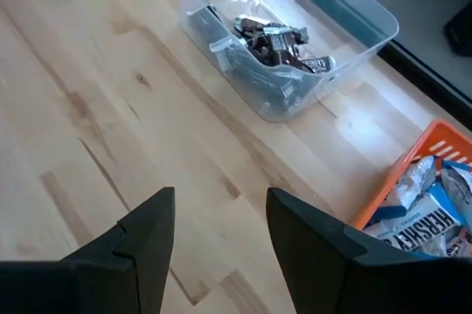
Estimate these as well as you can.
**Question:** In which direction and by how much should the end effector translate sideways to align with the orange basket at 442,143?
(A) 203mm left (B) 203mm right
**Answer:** (B) 203mm right

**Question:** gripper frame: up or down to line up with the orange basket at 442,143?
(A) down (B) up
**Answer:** (A) down

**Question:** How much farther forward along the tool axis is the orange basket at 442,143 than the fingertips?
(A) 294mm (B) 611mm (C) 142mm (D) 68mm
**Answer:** (C) 142mm

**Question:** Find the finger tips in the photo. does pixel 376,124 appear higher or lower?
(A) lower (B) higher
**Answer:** (B) higher

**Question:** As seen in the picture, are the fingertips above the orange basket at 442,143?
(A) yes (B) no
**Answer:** (B) no

